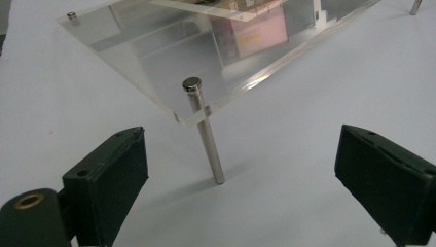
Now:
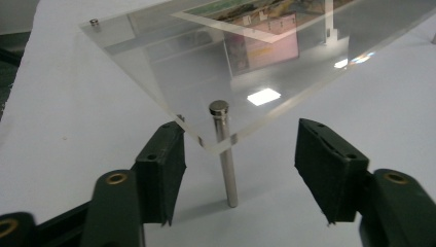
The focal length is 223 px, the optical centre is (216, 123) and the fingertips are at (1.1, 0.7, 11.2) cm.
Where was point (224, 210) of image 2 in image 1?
[210, 188]
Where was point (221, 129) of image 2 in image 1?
[196, 104]
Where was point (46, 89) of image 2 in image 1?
[29, 85]
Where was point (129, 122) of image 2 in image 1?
[115, 113]
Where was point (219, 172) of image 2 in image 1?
[202, 149]
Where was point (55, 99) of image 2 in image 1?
[38, 95]
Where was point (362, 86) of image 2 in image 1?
[343, 60]
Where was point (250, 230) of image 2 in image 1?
[237, 204]
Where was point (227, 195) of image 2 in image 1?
[213, 172]
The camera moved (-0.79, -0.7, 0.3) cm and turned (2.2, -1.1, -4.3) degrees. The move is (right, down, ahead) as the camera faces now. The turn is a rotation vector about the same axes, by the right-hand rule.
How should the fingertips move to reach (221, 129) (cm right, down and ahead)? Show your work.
In image 1: (196, 104)
Lens distortion: small
With the camera's turn undone = (196, 104) rotated by (-2.2, 1.1, 4.3) degrees = (202, 111)
Parallax in x = 202 - 221 = -19 px
Pixels from centre = 202 - 216 = -14 px
Depth = (focal length × move right - pixels from centre × move ahead) / parallax = (223 × (-0.79) - (-14) × 0.3) / (-19) = (-176.17 - (-4.2)) / (-19) = -171.97 / (-19) = 9.1 cm
Right of the camera = (x - centre x) × depth / focal length = (221 - 216) × 9.1 / 223 = 0.2 cm
Down from the camera = (y - centre y) × depth / focal length = (129 - 123) × 9.1 / 223 = 0.2 cm
From the fingertips = (right, down, depth) - fingertips = (0.2, 0.2, 9.1) - (1.1, 0.7, 11.2) = (-0.9, -0.5, -2.1) cm
Would closing now pinch that exact spot? maybe
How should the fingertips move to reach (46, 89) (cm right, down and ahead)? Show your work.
In image 1: (29, 85)
Lens distortion: small
With the camera's turn undone = (29, 85) rotated by (-2.2, 1.1, 4.3) degrees = (40, 81)
Parallax in y = 81 - 89 = -8 px, too small to triangulate
Depth ≈ 18.3 cm
Right of the camera = (x - centre x) × depth / focal length = (46 - 216) × 18.3 / 223 = -14.0 cm
Down from the camera = (y - centre y) × depth / focal length = (89 - 123) × 18.3 / 223 = -2.8 cm
From the fingertips = (right, down, depth) - fingertips = (-14.0, -2.8, 18.3) - (1.1, 0.7, 11.2) = (-15.1, -3.5, 7.1) cm
Would closing now pinch that exact spot? no
